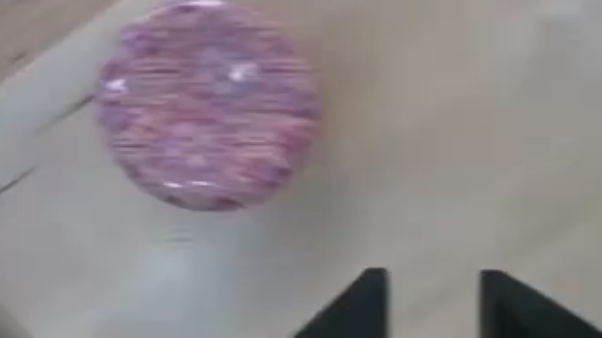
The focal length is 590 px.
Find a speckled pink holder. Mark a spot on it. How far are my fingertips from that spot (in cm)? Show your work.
Where the fingertips would meet: at (437, 309), depth: about 11.0 cm
Speckled pink holder: at (209, 101), depth: about 17.1 cm
Forward = object depth - fingertip depth = 17.1 - 11.0 = 6.1 cm
Right of the fingertips: about -6.1 cm
Down from the fingertips: about -5.0 cm
Distance = sqrt(forward^2 + right^2 + down^2) = sqrt(6.1^2 + (-6.1)^2 + (-5.0)^2) = 10.0 cm
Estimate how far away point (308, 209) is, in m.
0.223
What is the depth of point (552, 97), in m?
0.219
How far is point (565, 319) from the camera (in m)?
0.083
